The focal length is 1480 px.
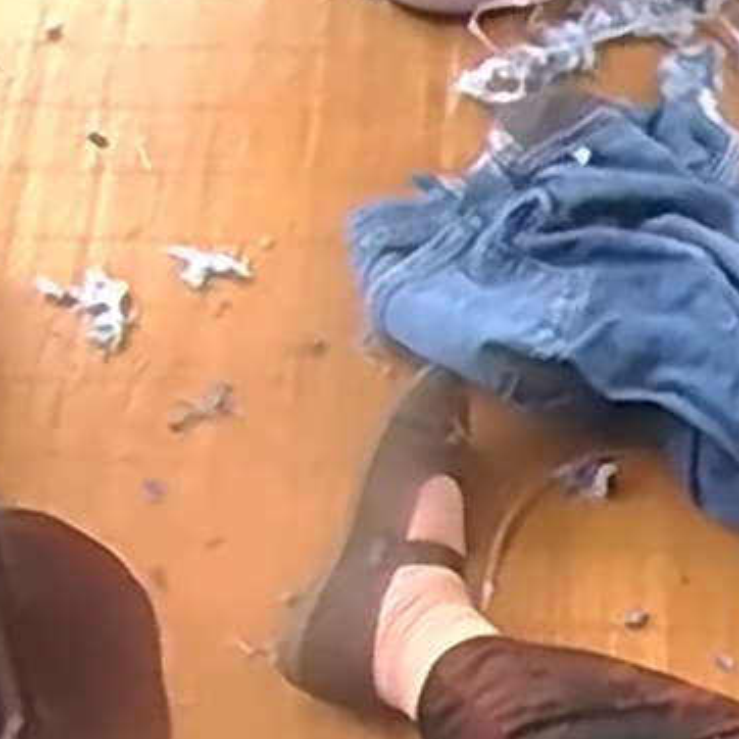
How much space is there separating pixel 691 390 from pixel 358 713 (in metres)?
0.30

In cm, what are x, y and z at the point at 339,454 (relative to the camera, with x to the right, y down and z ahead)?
(-2.0, 5.8, 101.6)

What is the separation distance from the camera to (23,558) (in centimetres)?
54.3

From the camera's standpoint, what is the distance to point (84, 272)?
3.537 ft

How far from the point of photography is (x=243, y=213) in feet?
3.69

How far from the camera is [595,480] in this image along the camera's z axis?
101.0 cm

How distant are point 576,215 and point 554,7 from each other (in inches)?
10.32

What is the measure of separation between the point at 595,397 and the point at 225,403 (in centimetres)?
25.8

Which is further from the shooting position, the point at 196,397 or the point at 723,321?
the point at 196,397

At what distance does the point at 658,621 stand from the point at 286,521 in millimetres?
257

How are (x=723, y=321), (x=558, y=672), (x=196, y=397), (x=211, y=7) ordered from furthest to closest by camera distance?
(x=211, y=7) → (x=196, y=397) → (x=723, y=321) → (x=558, y=672)

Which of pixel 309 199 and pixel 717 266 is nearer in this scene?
pixel 717 266

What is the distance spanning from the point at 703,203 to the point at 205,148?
0.38 metres

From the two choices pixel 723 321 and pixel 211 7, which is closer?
pixel 723 321

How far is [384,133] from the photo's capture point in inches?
45.62

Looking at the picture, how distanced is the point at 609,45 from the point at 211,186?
330 millimetres

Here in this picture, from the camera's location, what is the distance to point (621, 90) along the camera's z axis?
1.16 meters

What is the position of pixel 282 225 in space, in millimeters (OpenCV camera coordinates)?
(-63, -105, 1123)

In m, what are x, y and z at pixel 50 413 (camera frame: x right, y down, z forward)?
(-0.216, 0.031, 1.032)

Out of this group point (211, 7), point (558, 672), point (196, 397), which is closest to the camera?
point (558, 672)

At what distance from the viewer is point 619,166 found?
1025mm

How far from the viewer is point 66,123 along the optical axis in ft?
3.77

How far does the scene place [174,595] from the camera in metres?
0.97
